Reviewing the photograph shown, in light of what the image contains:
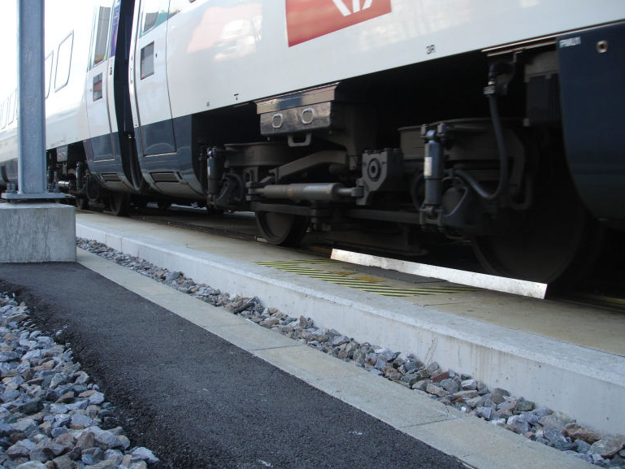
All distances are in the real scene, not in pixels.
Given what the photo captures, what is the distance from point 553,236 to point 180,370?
9.06 feet

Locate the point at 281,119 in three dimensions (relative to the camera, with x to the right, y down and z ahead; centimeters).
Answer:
(-27, -99, 542)

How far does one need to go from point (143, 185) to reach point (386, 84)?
215 inches

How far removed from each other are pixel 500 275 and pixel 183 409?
9.59ft

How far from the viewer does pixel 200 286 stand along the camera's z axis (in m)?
5.36

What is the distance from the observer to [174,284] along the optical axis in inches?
215

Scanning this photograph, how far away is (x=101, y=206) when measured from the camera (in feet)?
47.5

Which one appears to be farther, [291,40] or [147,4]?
[147,4]

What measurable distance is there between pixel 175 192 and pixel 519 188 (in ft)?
17.7

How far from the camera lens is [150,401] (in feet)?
8.35

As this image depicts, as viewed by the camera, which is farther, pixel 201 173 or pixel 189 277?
pixel 201 173

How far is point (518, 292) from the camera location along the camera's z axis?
4.23 meters

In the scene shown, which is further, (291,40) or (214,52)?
(214,52)

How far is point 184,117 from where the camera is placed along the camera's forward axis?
724 cm

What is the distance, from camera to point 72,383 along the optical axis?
2.89m

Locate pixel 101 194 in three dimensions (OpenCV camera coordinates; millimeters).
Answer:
(-4439, -840, 13159)

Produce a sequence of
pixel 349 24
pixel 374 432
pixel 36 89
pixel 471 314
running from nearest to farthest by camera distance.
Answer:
pixel 374 432 → pixel 471 314 → pixel 349 24 → pixel 36 89

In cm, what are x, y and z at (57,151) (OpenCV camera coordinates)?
(-559, -181, 1365)

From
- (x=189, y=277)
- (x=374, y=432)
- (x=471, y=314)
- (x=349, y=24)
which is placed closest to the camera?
(x=374, y=432)

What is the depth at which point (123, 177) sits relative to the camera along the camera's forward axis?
9.94 meters

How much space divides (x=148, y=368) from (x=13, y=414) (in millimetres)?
635

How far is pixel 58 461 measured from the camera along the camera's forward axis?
6.72ft

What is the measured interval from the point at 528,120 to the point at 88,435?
9.03 feet
